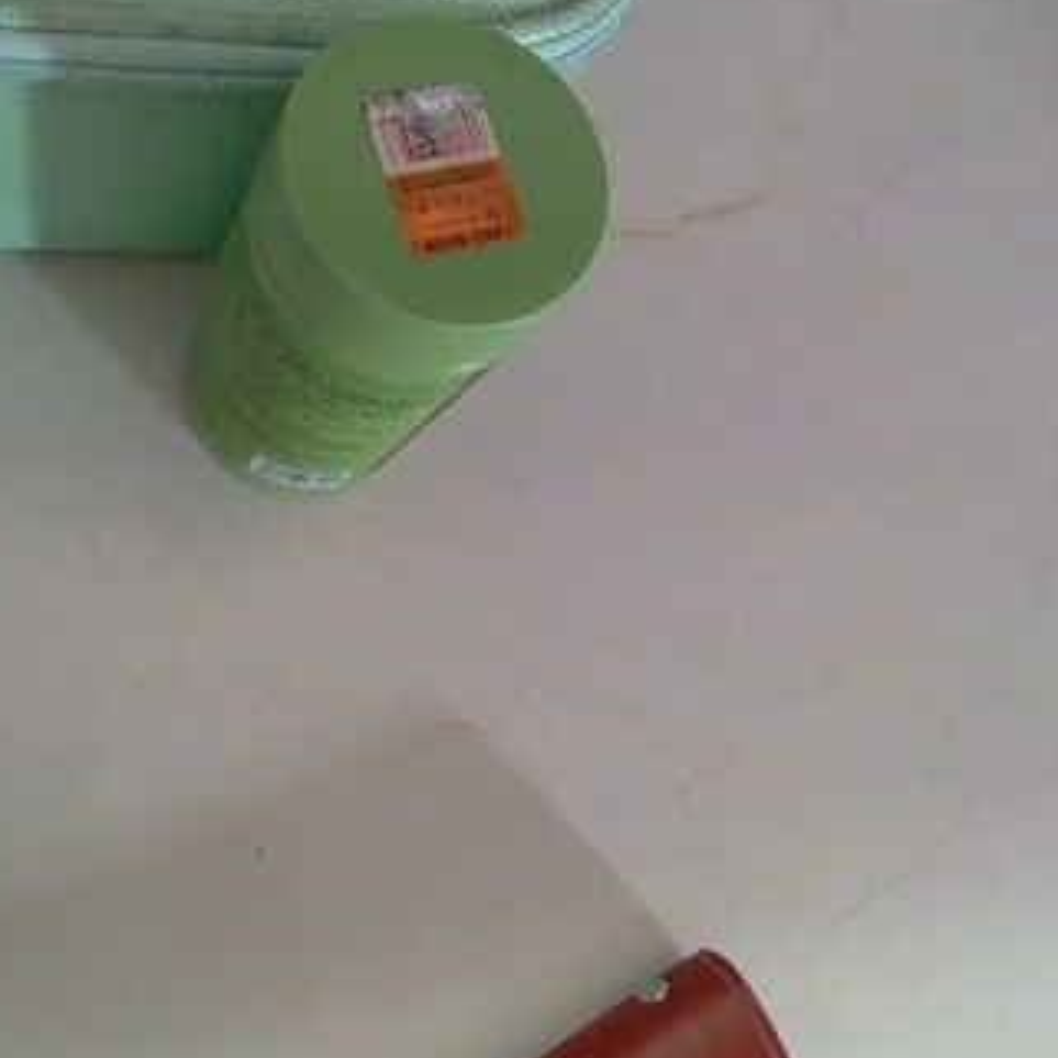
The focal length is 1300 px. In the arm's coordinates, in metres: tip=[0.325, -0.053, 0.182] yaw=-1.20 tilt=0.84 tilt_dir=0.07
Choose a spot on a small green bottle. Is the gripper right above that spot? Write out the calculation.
Small green bottle: at (387, 252)
Spot straight below the gripper: (180, 871)
Gap right in the picture ≈ 0.010 m
Gap up in the picture ≈ 0.078 m
Picture right, in the arm's axes = (cos(yaw), sin(yaw)) = (cos(-1.20), sin(-1.20)) = (0.362, -0.932)
Picture up, in the arm's axes = (-sin(yaw), cos(yaw)) = (0.932, 0.362)
Move = gap right × picture right + gap up × picture up = 0.010 × (0.362, -0.932) + 0.078 × (0.932, 0.362) = (0.076, 0.019) m
New position = tip + move = (0.325, -0.053) + (0.076, 0.019) = (0.401, -0.034) m
Distance to move = √(0.076² + 0.019²) = 0.078 m
Lined up (within 0.02 m)? 0.078 ≥ 0.02, so no
